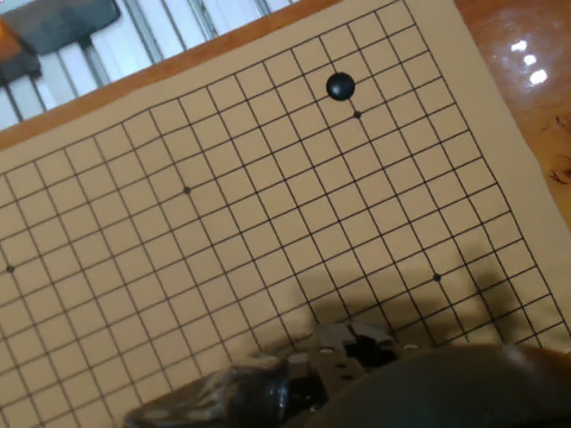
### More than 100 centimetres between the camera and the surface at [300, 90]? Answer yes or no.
No

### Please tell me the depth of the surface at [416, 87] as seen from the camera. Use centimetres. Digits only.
41.8

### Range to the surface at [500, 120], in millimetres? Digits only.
420

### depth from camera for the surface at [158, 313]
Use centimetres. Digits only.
39.2

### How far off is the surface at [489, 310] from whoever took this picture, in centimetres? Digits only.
40.8

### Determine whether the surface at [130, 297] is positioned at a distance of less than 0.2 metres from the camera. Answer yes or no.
No

